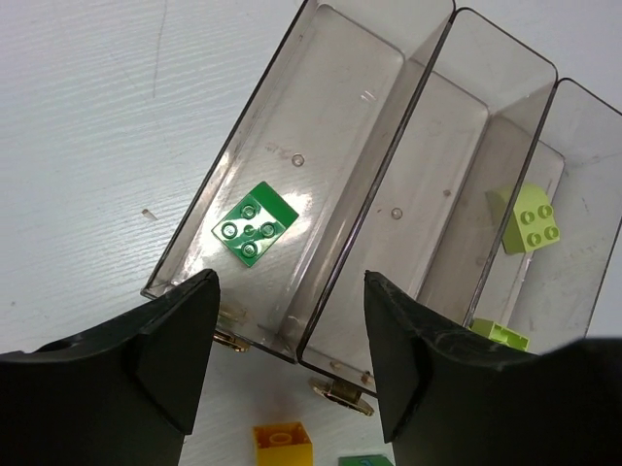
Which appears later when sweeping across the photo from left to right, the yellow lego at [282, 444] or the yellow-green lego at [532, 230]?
the yellow-green lego
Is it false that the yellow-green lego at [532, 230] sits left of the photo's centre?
yes
